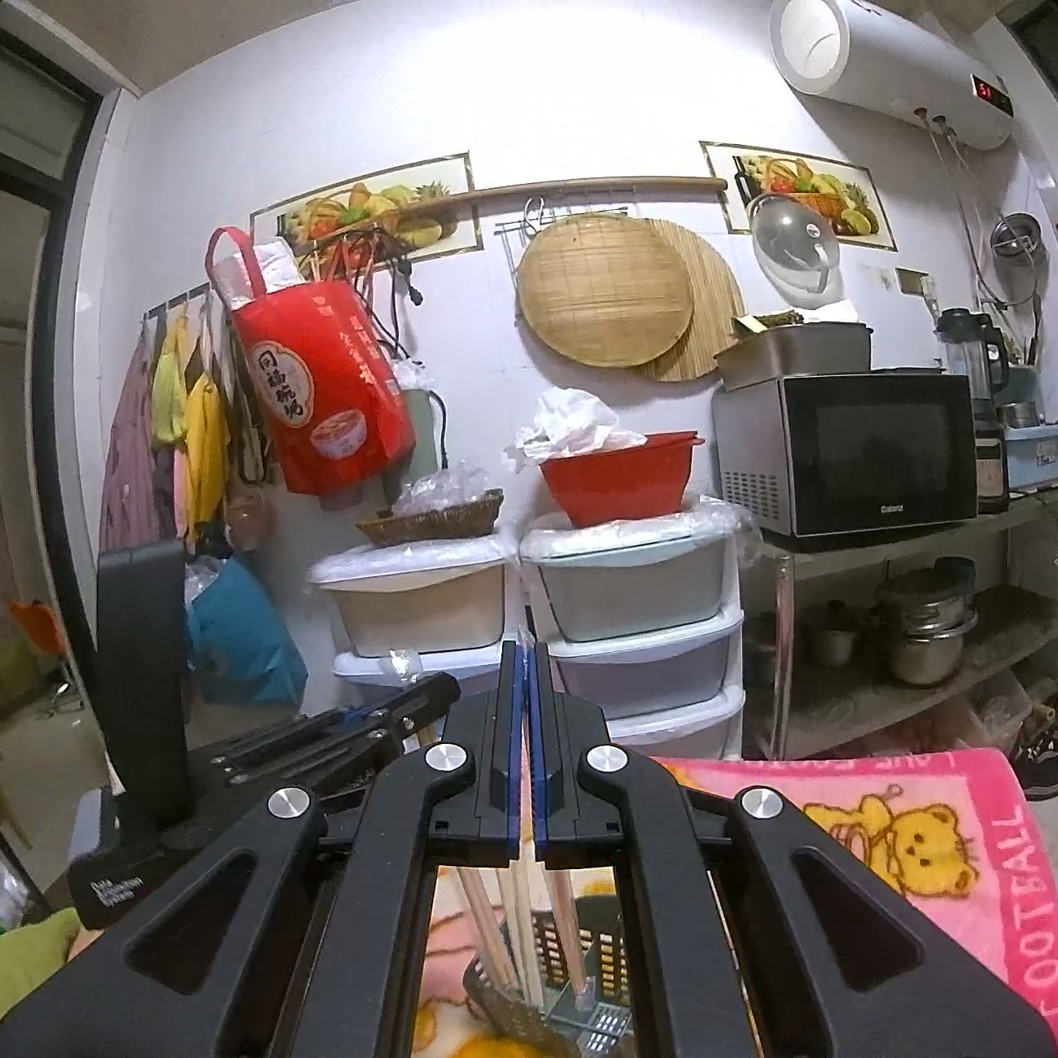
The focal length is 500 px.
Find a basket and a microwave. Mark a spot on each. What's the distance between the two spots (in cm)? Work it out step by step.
Basket: pixel (466, 519), depth ≈ 81.1 cm
Microwave: pixel (873, 449), depth ≈ 65.9 cm
Gap in the image plane ≈ 67.1 cm
Depth gap = 81.1 - 65.9 = 15.2 cm
Total distance = sqrt(gap in the image plane^2 + depth gap^2) = sqrt(67.1^2 + 15.2^2) = 68.8 cm
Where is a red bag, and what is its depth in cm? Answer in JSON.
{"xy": [325, 387], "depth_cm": 80.3}
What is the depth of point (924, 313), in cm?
98.2
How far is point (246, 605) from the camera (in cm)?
95.5
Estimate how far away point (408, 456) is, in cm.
99.9
